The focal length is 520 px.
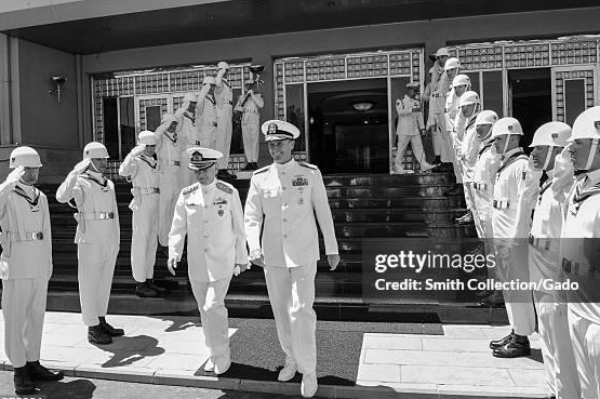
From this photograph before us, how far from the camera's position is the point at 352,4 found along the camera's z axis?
11.7m

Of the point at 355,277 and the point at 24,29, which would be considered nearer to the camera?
the point at 355,277

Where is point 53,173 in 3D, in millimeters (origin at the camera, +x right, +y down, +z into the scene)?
(-6644, -699, 14016)

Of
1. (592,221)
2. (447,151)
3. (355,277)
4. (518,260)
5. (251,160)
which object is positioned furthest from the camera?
(251,160)

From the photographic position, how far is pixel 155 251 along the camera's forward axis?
7679 mm

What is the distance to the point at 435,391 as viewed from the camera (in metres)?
4.43

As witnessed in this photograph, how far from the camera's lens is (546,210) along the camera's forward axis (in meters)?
3.98

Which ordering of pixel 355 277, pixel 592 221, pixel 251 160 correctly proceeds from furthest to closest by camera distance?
pixel 251 160, pixel 355 277, pixel 592 221

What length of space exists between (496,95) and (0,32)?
41.9 feet

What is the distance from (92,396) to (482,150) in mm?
4985

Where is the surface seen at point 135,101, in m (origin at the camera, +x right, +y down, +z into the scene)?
(-4.93, -2.95, 15.58)

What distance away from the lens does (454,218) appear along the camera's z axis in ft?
28.5

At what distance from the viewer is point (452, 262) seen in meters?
7.55

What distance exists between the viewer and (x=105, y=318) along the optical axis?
6.65 m

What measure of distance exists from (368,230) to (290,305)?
4.04m

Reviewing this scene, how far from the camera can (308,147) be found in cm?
1439

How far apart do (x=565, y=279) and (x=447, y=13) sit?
10759 mm

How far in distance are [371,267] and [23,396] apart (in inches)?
186

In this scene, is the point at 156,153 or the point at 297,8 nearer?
the point at 156,153

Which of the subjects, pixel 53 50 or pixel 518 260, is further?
pixel 53 50

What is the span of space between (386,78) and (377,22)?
1459mm

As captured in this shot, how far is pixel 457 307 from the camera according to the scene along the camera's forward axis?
6.50 metres

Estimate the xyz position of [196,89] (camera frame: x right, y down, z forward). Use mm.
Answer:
(-2985, -3172, 14925)
